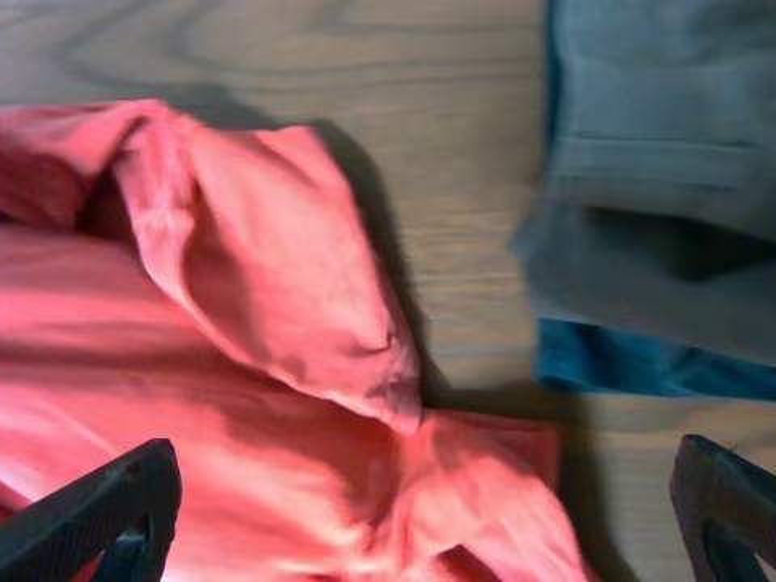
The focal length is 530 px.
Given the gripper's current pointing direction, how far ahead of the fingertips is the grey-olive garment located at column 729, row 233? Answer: 7.6 cm.
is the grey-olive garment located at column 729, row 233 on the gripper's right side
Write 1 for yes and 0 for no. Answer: 1
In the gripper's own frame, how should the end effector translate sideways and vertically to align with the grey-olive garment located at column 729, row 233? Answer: Right 9.1 cm / up 2.2 cm.
